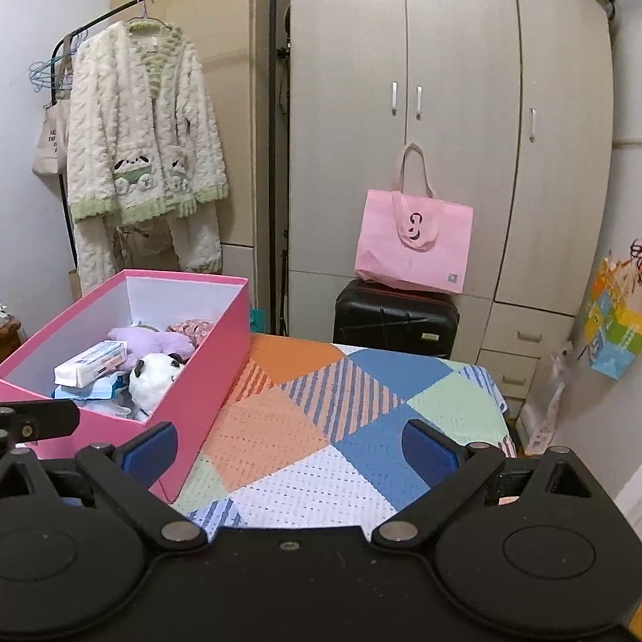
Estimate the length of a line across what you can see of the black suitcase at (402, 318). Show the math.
Real size: about 34.2 cm
Edge pixels: (335, 309), (457, 327)
Apparent size = sqrt((457 - 335)^2 + (327 - 309)^2) = 123 px
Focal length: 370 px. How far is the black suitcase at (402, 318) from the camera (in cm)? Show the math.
Depth = focal length * real size / apparent size = 370 * 34.2 / 123 = 102.9 cm
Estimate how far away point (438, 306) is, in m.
0.960
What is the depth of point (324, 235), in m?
1.127
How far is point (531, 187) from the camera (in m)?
0.846
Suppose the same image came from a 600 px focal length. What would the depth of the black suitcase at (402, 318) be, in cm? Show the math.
Depth = focal length * real size / apparent size = 600 * 34.2 / 123 = 166.8 cm
